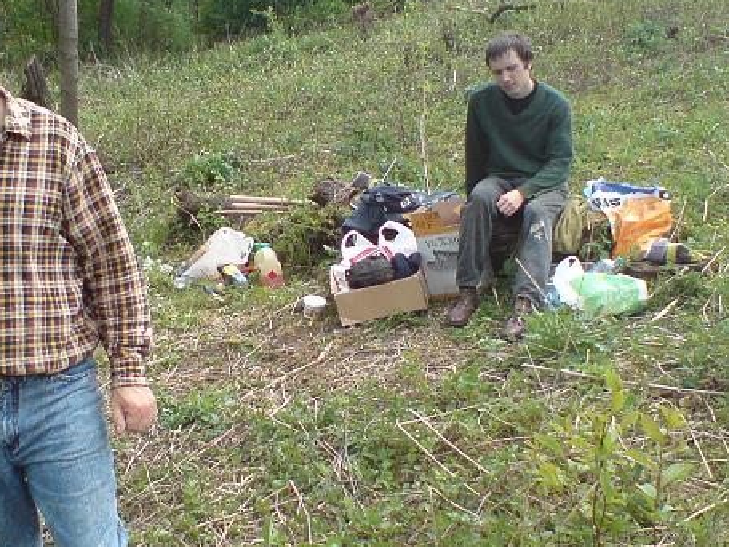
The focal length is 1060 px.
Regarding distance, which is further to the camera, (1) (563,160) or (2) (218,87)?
(2) (218,87)

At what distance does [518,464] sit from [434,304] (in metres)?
2.11

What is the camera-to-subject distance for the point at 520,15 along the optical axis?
13093mm

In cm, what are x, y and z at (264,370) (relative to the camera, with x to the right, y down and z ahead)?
(-51, 50, 541)

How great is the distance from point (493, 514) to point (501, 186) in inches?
100

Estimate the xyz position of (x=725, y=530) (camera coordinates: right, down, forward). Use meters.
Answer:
(1.16, 0.83, 3.50)

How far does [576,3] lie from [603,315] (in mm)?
8370

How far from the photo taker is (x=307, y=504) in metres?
4.04

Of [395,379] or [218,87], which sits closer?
[395,379]

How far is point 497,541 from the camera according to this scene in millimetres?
3450

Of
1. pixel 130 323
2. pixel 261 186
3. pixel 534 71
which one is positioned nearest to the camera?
pixel 130 323

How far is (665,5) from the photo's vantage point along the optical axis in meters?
12.4

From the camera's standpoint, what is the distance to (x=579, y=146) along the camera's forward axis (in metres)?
8.12

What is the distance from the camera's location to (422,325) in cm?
571

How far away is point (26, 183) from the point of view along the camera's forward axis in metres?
2.53

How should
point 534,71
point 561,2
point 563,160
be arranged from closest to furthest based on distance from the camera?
point 563,160, point 534,71, point 561,2

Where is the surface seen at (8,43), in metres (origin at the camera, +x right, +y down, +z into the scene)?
(-7.39, -4.78, 21.59)

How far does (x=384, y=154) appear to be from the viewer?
8850 mm

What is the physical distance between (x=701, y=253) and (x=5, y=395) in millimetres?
4147

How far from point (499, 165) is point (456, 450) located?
2.31m

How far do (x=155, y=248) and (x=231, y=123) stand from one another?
3111 millimetres

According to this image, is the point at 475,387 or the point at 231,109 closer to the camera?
the point at 475,387

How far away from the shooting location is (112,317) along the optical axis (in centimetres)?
270
